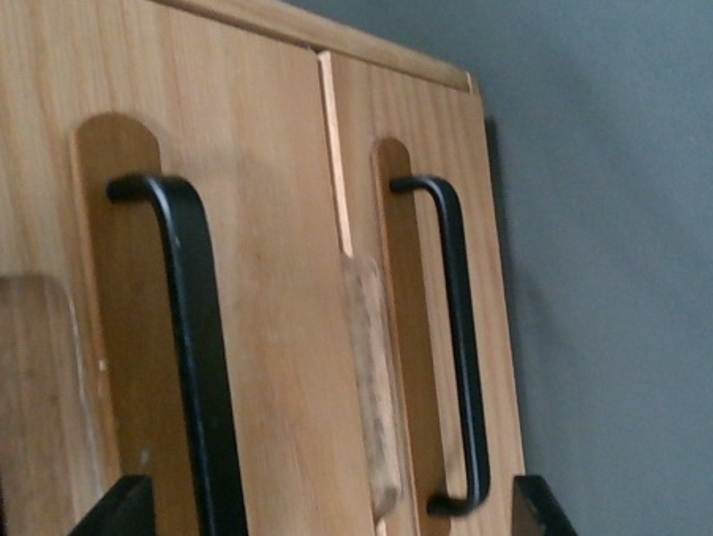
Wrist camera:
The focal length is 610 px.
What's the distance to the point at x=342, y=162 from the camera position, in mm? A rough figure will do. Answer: About 265 mm.
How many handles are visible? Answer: Two handles
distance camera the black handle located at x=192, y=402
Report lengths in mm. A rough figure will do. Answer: About 159 mm.
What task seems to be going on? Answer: The gripper seems to be approaching a wooden cabinet to open it.
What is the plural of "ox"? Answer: Oxen
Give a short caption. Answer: Wooden cabinet front against a grey wall
